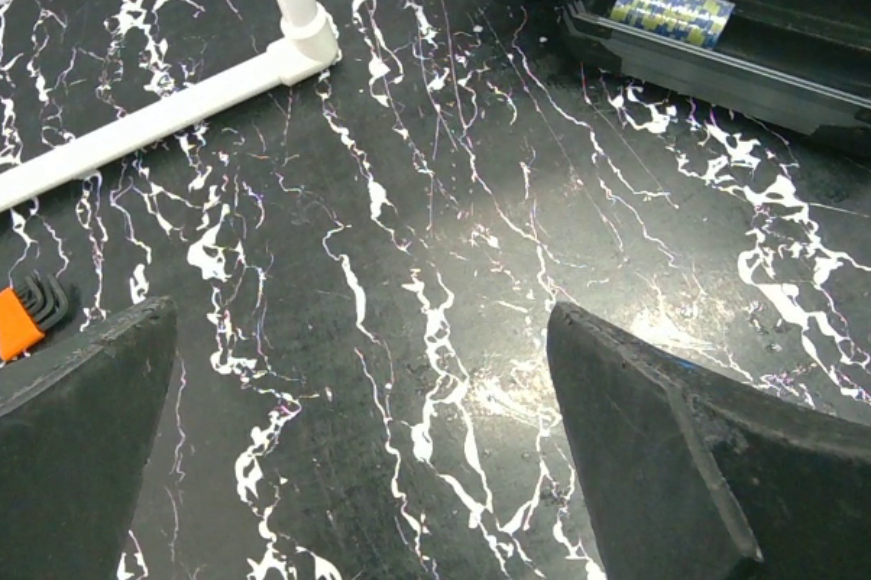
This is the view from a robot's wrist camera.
What's the depth to the case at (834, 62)? Answer in centimetres. -> 38.1 centimeters
For the case, what's the left/right correction for the gripper? Answer in centimetres. -> 28.9 centimeters right
